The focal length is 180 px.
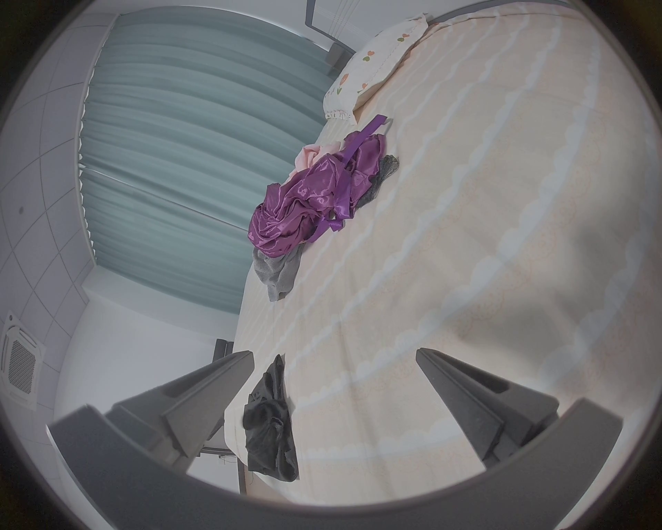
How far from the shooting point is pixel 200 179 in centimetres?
126.0

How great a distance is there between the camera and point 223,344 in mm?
2254

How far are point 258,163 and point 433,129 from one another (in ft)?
4.881

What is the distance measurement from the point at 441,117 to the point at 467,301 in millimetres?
227

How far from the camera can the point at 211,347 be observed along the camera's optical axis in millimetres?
2206

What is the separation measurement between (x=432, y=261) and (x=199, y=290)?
9.237ft

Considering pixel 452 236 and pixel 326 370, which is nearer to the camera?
pixel 452 236

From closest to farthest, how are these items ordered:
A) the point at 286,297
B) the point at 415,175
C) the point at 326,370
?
the point at 415,175 → the point at 326,370 → the point at 286,297

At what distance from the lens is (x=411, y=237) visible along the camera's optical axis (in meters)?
0.169

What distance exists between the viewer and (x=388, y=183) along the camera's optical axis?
0.751 ft

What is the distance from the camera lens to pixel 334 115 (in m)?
0.702

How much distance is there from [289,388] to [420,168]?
393 mm

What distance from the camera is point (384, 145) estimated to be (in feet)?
0.864

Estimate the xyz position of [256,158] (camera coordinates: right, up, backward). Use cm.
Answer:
(-60.5, 86.7, -125.6)

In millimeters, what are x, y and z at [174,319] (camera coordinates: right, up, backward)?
(-2223, -769, -1984)

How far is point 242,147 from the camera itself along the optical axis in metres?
1.177

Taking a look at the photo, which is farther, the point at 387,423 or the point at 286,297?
the point at 286,297

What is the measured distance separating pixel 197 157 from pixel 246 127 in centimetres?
49.2

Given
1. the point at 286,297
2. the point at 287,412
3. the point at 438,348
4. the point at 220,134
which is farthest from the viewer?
the point at 220,134

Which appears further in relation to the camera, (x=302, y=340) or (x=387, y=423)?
(x=302, y=340)

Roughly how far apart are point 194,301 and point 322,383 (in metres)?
2.951

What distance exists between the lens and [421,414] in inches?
3.94

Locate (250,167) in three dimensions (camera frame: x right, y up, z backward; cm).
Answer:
(-66.3, 81.0, -130.0)
